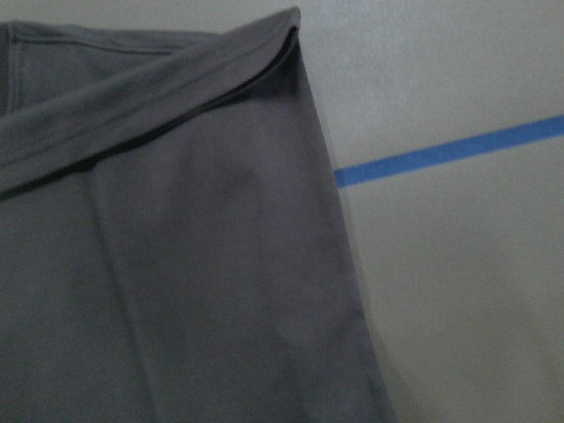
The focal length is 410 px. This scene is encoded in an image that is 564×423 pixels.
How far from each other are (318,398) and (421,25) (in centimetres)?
19.7

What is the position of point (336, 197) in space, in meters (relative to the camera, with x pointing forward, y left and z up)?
(0.205, -0.027, 0.006)

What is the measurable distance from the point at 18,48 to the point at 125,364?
193 millimetres

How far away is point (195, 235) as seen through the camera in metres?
0.211

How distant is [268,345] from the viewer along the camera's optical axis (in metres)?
0.200

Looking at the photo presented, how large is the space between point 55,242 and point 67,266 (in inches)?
0.59

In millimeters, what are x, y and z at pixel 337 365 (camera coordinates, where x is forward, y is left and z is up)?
(197, -26, -75)

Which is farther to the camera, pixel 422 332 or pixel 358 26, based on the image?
pixel 358 26

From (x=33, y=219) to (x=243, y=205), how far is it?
118mm

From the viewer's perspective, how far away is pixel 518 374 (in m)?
0.189

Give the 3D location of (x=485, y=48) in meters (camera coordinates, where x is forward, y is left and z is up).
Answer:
(0.210, -0.104, 0.083)

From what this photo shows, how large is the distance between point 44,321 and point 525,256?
24.6cm

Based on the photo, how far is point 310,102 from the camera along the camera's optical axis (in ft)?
0.701

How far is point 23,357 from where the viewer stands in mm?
215

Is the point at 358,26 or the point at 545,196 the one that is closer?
the point at 545,196

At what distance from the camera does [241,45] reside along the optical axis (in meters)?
0.217

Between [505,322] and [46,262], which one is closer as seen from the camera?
[505,322]

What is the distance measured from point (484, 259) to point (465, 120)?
70mm

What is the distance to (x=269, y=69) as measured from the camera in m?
0.216

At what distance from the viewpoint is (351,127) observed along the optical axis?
213mm

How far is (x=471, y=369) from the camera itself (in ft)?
0.628
